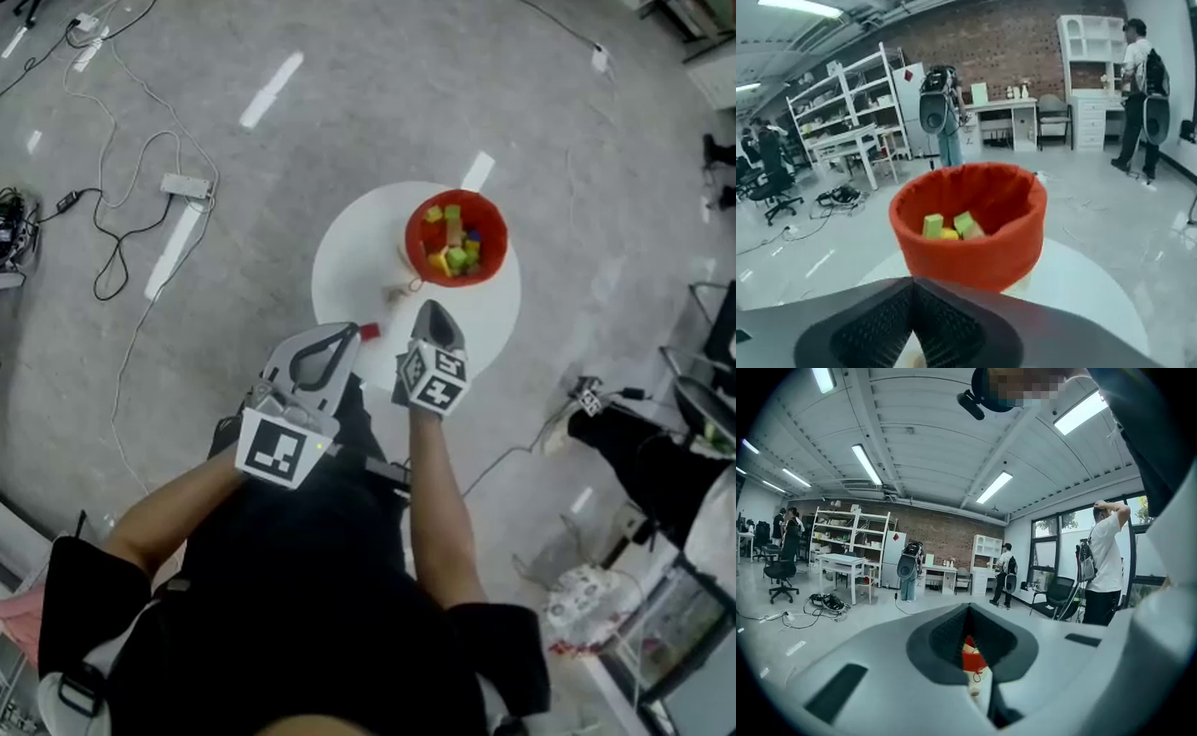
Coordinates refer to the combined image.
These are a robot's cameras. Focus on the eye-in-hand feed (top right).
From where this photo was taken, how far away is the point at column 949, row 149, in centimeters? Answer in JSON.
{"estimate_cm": 228.4}
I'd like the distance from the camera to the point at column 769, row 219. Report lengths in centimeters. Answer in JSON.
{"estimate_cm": 152.5}
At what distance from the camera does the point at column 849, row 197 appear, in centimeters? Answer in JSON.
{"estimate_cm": 188.1}
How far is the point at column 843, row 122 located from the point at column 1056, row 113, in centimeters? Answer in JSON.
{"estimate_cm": 364.0}
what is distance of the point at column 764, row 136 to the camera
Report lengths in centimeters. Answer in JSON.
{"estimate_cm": 150.6}
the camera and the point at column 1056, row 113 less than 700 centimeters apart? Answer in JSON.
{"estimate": true}
